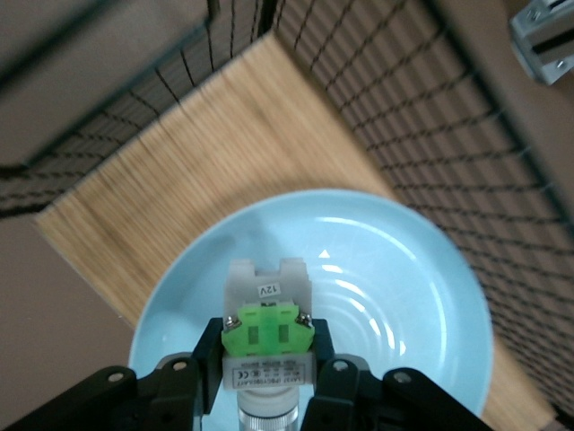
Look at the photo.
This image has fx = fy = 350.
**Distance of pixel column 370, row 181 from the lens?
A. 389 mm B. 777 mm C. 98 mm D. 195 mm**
D. 195 mm

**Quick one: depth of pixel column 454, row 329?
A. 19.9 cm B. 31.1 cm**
A. 19.9 cm

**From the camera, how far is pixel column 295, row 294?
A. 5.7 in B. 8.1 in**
A. 5.7 in

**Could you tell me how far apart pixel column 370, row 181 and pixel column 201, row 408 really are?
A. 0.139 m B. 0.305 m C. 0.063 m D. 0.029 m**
A. 0.139 m

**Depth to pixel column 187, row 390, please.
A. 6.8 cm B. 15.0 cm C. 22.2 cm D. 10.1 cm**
D. 10.1 cm

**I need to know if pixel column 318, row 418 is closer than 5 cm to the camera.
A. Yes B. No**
B. No

